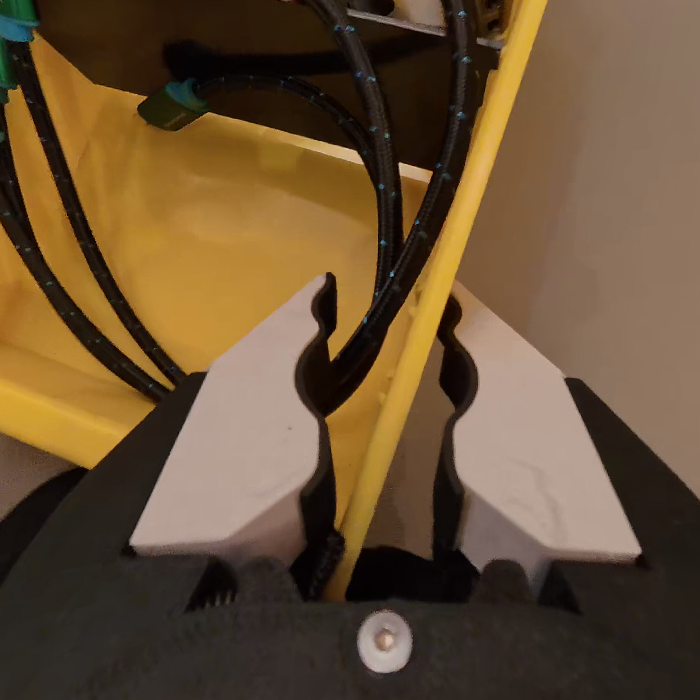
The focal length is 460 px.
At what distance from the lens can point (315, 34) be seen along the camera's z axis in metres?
0.132

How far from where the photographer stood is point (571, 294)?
178 mm

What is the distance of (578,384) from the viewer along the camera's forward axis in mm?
89

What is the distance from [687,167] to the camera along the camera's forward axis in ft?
0.568

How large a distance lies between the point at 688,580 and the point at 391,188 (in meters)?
0.103

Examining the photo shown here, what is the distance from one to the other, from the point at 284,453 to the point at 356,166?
156 mm

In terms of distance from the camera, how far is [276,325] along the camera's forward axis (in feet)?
0.360

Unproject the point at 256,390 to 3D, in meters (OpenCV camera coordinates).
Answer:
(-0.017, 0.008, 0.091)

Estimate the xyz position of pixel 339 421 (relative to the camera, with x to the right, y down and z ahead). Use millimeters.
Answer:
(-3, 27, 180)

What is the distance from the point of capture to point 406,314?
15.4 centimetres

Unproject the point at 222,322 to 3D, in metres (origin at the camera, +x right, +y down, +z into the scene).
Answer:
(-0.053, -0.013, 0.202)

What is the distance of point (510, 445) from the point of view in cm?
7.7

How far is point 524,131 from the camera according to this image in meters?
0.192

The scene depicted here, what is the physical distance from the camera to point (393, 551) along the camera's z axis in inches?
7.13
